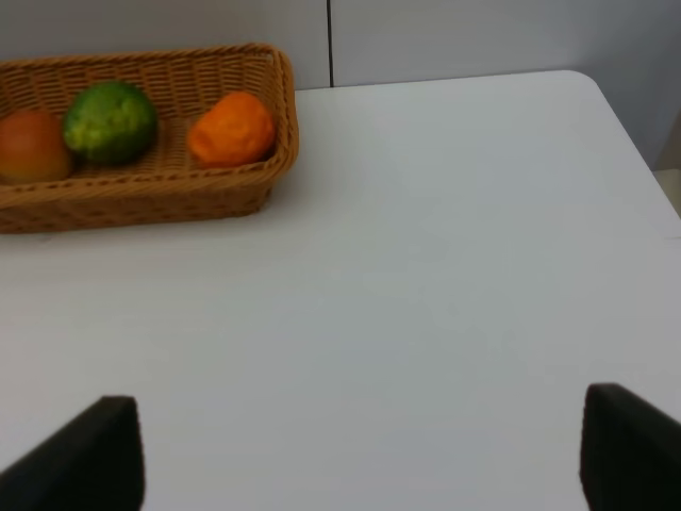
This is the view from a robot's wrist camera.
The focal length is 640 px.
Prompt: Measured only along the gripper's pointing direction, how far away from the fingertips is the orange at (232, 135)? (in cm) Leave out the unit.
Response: 41.5

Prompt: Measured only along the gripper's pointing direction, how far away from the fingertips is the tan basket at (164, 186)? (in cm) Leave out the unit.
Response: 37.2

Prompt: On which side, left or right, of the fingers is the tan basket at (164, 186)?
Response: left

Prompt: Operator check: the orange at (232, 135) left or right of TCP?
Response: left

